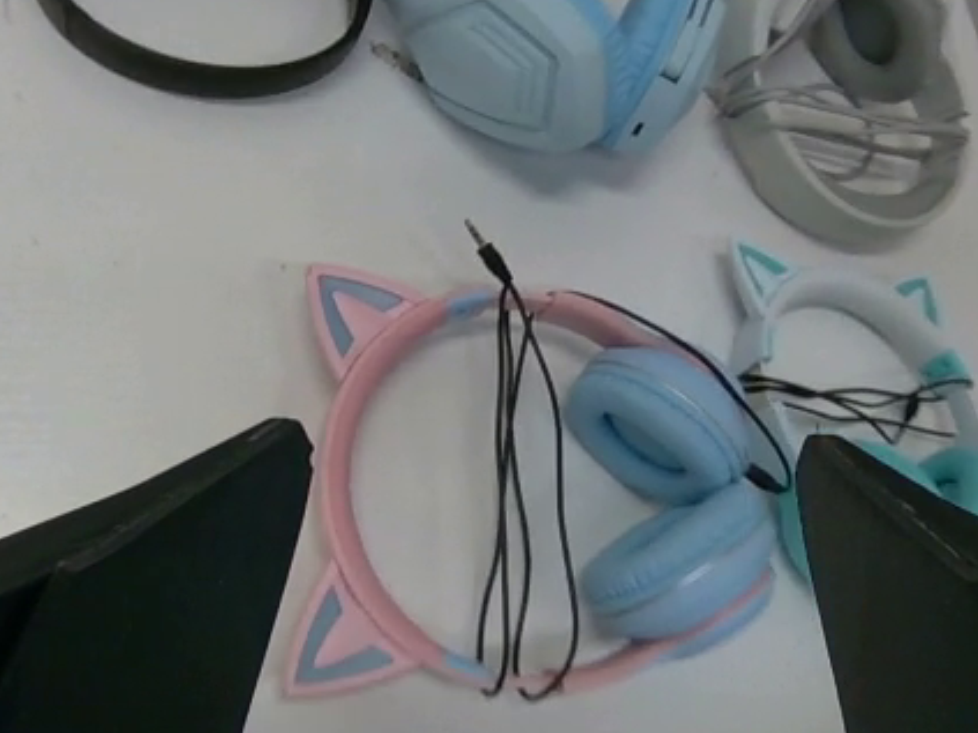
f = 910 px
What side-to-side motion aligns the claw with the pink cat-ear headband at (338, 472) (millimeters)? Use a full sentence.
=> The lateral move that lines the hand up with the pink cat-ear headband at (338, 472) is 94 millimeters to the left.
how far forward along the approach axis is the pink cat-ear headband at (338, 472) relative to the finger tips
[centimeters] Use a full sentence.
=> The approach-axis offset between the TCP and the pink cat-ear headband at (338, 472) is 10.8 centimeters.
